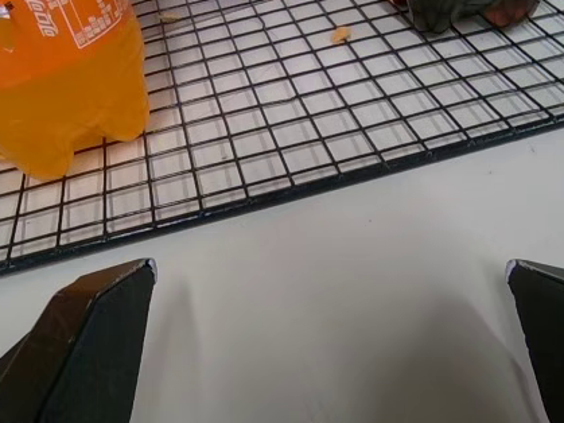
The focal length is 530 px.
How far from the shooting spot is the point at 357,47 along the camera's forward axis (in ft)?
0.631

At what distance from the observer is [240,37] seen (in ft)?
0.685

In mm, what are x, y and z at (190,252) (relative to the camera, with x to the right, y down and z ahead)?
(-23, 10, 134)

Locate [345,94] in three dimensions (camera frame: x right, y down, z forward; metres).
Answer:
(0.020, -0.037, 0.173)

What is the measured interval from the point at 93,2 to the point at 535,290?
12.2 cm

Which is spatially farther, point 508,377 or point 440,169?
point 440,169

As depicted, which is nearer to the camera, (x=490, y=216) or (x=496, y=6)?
(x=490, y=216)

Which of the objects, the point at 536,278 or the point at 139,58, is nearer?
the point at 536,278

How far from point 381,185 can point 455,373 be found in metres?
0.056

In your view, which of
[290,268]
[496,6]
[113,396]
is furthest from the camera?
[496,6]

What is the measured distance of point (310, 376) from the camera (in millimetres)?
105

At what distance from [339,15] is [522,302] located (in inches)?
5.75

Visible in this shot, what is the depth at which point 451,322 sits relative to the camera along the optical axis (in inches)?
4.34

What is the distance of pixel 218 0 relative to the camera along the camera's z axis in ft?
0.766

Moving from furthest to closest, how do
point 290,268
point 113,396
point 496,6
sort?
point 496,6 > point 290,268 > point 113,396

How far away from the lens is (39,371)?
65 millimetres

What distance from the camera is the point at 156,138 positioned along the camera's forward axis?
17.0cm

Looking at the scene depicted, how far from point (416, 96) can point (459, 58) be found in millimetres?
25

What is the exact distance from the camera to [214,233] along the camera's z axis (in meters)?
0.138

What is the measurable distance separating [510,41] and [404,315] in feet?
0.383

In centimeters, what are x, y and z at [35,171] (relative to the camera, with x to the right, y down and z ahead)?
(-7.2, -1.1, 15.6)

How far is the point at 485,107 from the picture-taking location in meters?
0.159

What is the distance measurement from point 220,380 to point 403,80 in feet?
0.377
